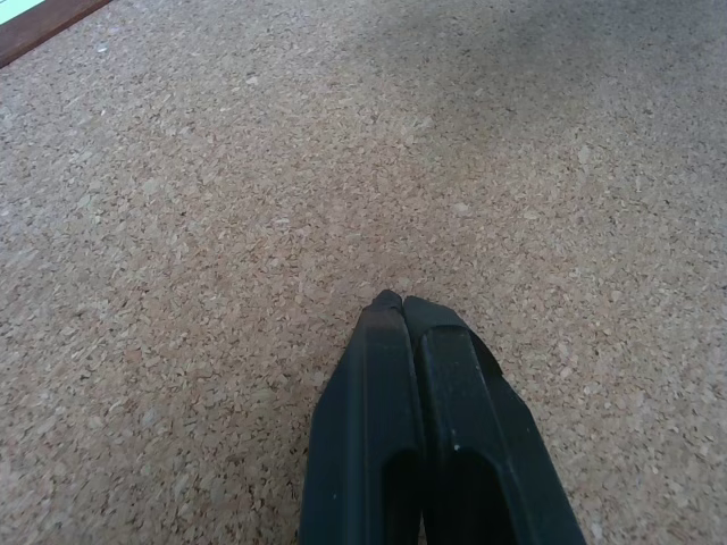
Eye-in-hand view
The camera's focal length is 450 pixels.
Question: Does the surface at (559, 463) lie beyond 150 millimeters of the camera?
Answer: No.

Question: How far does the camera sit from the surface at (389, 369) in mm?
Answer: 67 millimeters.

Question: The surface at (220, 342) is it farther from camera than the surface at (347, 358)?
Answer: Yes.

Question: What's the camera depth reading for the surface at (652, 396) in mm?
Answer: 98 millimeters.

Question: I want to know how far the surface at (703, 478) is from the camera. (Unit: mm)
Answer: 89 millimeters.

